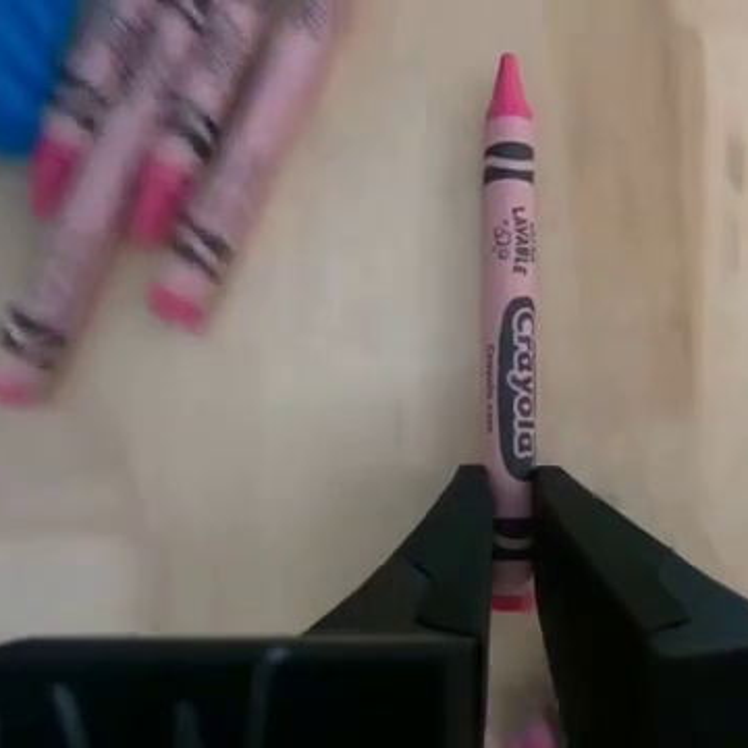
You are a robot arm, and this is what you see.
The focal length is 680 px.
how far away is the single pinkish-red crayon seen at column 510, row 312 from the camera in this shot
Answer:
Estimated at 109 mm.
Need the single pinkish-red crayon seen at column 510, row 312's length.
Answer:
I'd say 92 mm.
